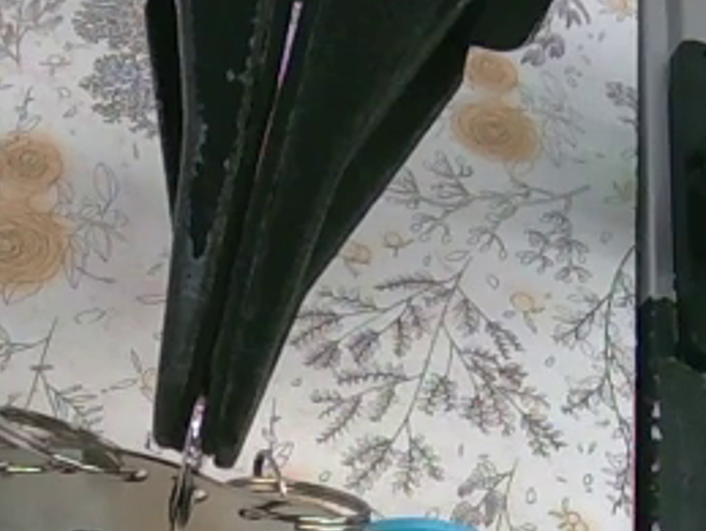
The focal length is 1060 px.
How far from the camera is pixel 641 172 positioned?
19.34 inches

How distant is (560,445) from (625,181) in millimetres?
151

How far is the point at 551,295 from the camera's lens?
42.6cm

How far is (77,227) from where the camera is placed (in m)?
0.385

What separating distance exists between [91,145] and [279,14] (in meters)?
0.308

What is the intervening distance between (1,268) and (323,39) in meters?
0.271

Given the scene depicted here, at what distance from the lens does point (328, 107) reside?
124 millimetres

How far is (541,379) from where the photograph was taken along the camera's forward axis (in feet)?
1.294

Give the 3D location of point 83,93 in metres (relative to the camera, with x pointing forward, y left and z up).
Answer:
(0.433, 0.110, 0.069)

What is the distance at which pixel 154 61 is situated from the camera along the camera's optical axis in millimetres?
168

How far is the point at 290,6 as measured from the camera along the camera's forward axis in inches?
4.82

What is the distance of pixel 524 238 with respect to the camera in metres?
0.442

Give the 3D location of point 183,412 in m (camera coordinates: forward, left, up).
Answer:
(0.133, 0.022, -0.019)

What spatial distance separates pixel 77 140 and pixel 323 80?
311mm

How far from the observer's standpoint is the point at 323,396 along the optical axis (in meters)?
0.363

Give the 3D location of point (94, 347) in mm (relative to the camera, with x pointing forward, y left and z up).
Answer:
(351, 87, -27)
